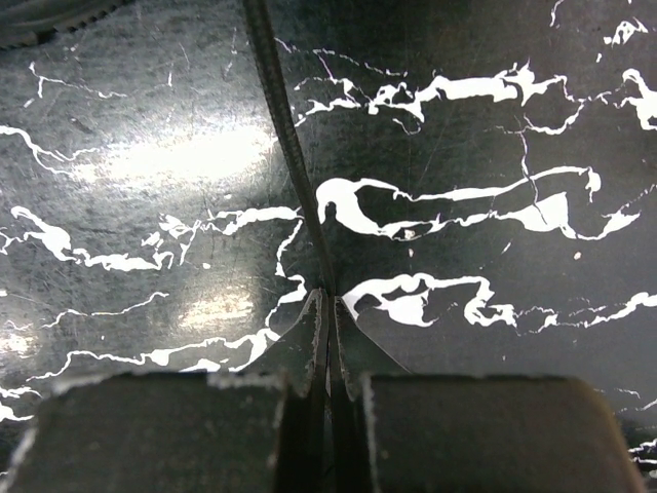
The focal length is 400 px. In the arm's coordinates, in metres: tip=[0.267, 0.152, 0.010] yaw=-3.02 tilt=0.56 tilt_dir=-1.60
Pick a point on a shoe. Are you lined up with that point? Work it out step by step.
Shoe: pixel (28, 21)
Where the gripper would land: (326, 299)
Error right in the image ≈ -0.082 m
Error up in the image ≈ 0.091 m
Image right, in the arm's axes = (cos(yaw), sin(yaw)) = (cos(-3.02), sin(-3.02)) = (-0.993, -0.121)
Image up, in the arm's axes = (-sin(yaw), cos(yaw)) = (0.121, -0.993)
Move = error right × image right + error up × image up = -0.082 × (-0.993, -0.121) + 0.091 × (0.121, -0.993) = (0.092, -0.080) m
New position = tip + move = (0.267, 0.152) + (0.092, -0.080) = (0.359, 0.072) m
Length of the move = √(0.092² + (-0.080)²) = 0.122 m
Lined up (within 0.02 m)? 0.122 ≥ 0.02, so no
